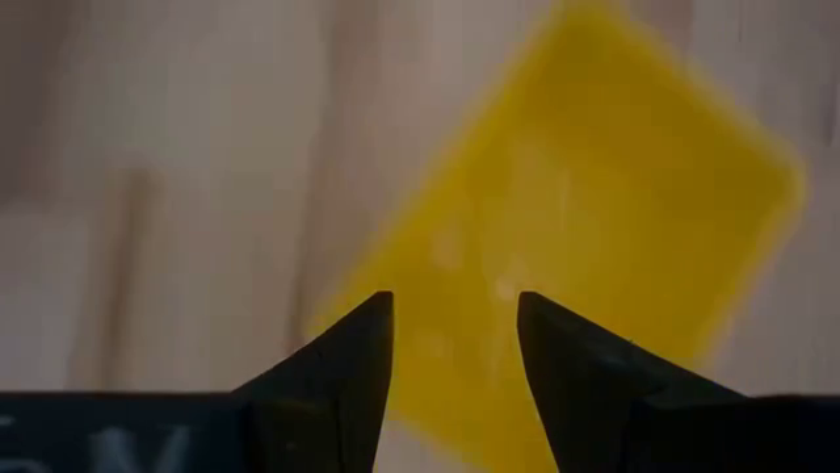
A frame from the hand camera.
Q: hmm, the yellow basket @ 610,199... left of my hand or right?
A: Right.
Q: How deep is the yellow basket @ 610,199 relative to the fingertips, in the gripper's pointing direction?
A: Around 5.4 in.
